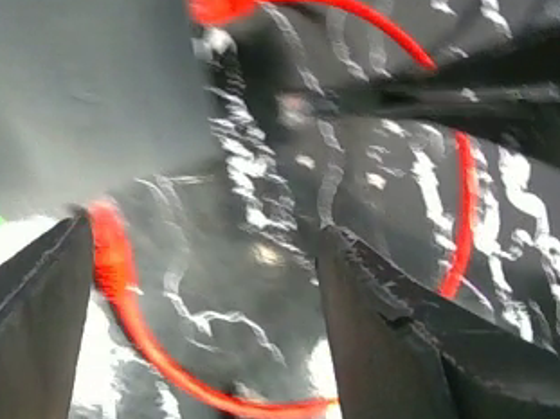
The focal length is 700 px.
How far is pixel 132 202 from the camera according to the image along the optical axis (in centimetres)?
27.7

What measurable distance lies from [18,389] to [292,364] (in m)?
0.253

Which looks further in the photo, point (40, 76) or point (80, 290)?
point (40, 76)

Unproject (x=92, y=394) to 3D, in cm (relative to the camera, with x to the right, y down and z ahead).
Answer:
(-7.4, 7.3, 27.9)

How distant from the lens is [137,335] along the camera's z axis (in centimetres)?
28.1

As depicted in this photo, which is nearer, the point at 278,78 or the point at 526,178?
the point at 278,78

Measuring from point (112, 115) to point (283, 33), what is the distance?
0.106 m

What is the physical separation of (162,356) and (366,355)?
0.643 ft

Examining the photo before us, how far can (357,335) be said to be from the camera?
114mm

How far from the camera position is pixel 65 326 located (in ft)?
0.423

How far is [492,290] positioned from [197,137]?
0.247 metres

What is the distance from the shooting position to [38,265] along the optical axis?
0.365 ft

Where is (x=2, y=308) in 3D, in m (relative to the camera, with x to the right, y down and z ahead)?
(-0.037, 0.013, 0.093)

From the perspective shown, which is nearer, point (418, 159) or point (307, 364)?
point (307, 364)

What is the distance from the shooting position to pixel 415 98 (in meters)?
0.285

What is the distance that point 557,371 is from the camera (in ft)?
0.263

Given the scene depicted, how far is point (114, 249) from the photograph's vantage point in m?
0.270
